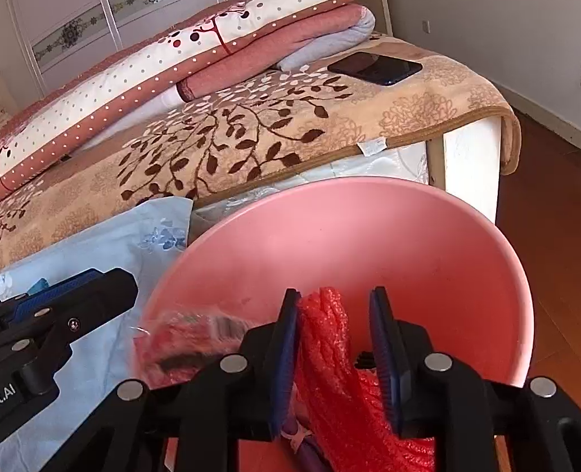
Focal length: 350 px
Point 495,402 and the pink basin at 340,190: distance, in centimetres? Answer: ~19.5 centimetres
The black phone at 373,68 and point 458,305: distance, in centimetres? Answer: ~37.0 centimetres
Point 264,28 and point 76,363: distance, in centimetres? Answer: ~54.7 centimetres
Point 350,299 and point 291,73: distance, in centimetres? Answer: ~43.7 centimetres
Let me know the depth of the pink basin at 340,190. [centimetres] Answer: ~24.6 centimetres
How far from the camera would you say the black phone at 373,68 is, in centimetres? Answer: ~44.4 centimetres
